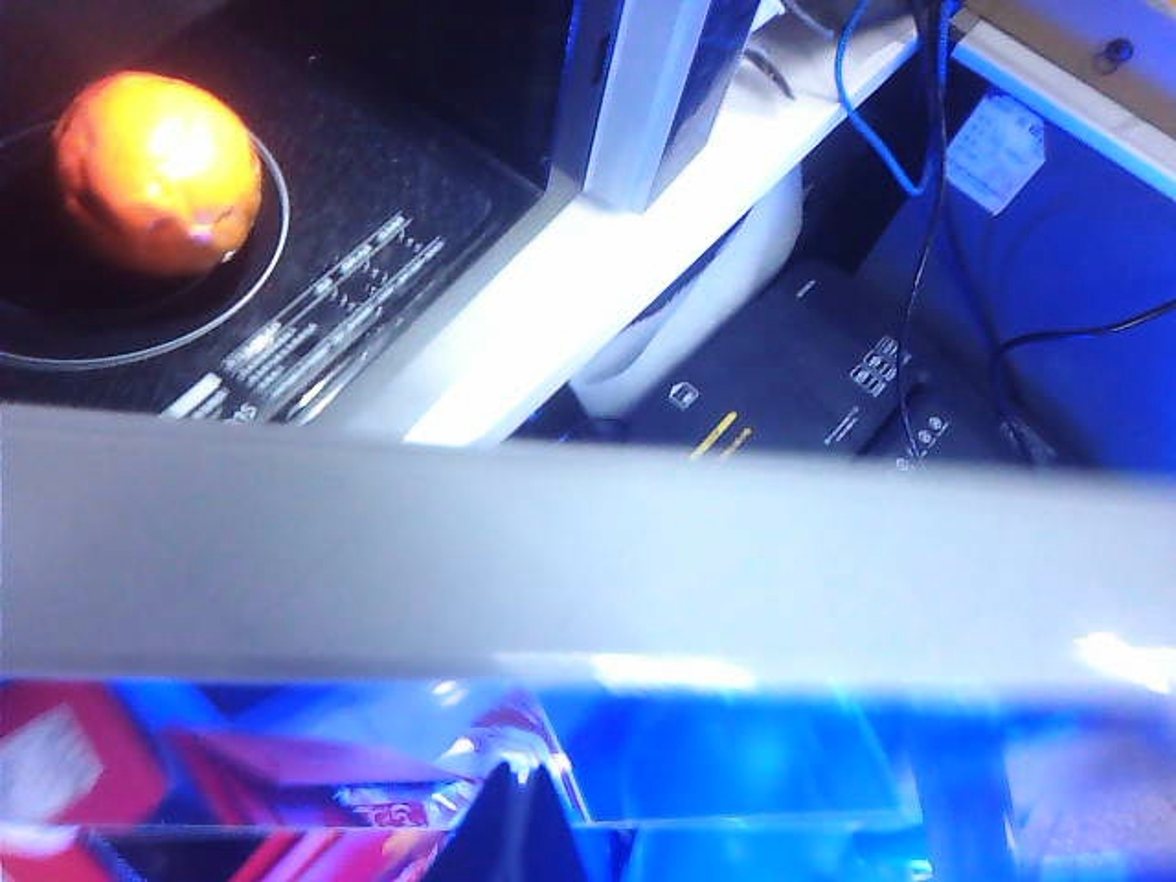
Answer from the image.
[request] If you covered the half of the photo that does show the orange near 157,160, which half would stay visible, left or right?
A) left B) right
[reply] B
[request] Would turning the camera left reduce the error in centring the orange near 157,160?
A) yes B) no
[reply] A
